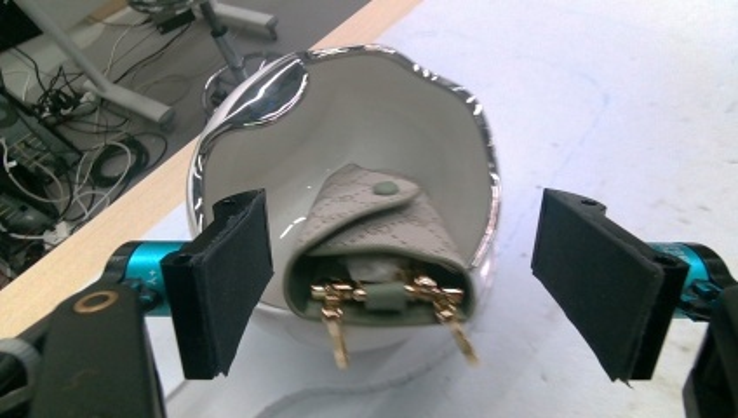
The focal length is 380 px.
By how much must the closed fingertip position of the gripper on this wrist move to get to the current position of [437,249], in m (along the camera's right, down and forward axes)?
(0.012, 0.005, 0.006)

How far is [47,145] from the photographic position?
1.20m

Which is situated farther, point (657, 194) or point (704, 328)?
point (657, 194)

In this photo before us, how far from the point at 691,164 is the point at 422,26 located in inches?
9.45

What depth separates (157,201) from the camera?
0.992ft

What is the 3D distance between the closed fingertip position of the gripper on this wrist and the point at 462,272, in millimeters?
24

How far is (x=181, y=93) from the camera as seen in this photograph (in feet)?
4.69

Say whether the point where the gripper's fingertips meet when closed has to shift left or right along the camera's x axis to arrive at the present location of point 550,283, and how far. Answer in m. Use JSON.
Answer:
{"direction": "right", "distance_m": 0.040}

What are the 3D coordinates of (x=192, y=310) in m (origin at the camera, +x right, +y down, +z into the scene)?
(-0.033, 0.019, 0.070)

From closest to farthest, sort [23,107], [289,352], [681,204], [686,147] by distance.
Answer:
[289,352] < [681,204] < [686,147] < [23,107]

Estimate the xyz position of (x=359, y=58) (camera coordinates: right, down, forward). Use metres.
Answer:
(-0.005, -0.071, 0.178)

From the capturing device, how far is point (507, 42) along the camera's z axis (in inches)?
12.68

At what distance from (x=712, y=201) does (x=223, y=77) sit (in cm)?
132.7

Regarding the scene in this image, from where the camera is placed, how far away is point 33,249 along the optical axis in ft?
3.60

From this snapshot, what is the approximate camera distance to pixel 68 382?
47 millimetres

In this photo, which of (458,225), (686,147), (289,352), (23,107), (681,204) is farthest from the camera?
(23,107)

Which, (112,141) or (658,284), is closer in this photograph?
(658,284)

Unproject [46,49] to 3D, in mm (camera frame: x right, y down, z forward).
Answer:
(-1463, -722, 1699)

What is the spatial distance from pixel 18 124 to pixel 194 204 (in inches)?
56.98

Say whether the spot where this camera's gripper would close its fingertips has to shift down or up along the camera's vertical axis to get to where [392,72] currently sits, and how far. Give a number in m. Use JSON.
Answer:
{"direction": "up", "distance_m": 0.074}

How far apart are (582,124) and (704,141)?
7.1 cm

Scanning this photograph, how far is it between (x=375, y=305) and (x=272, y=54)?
61.93 inches

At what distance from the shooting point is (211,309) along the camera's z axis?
0.07 meters

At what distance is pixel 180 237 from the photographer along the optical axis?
0.871 ft

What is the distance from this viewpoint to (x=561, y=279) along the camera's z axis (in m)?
0.10

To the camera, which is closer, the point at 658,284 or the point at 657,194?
the point at 658,284

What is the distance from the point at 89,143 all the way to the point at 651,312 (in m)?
1.69
